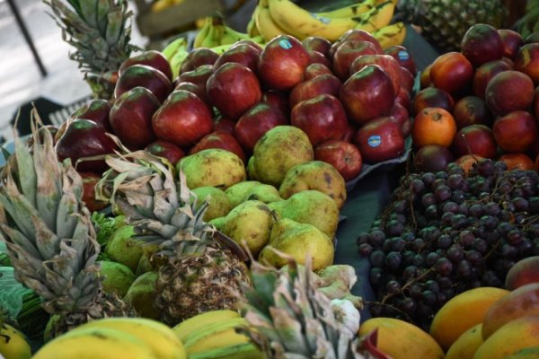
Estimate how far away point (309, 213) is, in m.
1.94
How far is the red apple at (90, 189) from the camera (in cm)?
240.6
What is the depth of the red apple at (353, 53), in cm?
269.3
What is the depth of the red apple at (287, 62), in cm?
258.0
